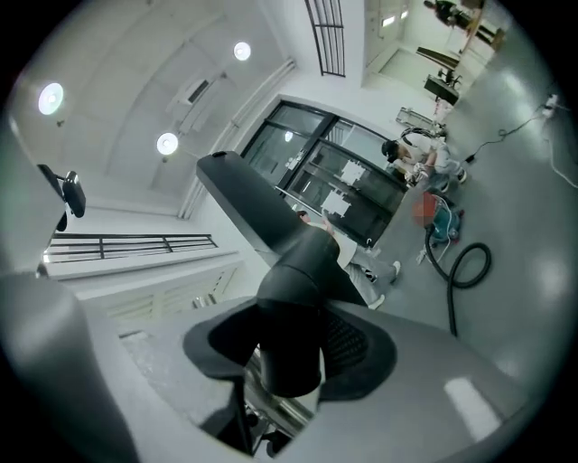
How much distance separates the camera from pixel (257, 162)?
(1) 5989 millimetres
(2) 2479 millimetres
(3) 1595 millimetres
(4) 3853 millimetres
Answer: (4)
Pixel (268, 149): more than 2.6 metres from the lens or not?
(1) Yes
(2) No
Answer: (1)
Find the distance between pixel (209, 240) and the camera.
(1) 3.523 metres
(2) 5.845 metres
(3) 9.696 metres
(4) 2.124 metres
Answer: (1)
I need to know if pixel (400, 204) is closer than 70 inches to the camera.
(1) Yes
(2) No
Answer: (2)
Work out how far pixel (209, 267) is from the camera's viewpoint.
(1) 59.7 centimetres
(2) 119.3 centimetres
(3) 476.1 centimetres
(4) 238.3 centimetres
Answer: (4)
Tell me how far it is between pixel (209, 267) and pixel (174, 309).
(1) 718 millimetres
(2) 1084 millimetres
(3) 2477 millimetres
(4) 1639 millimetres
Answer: (4)
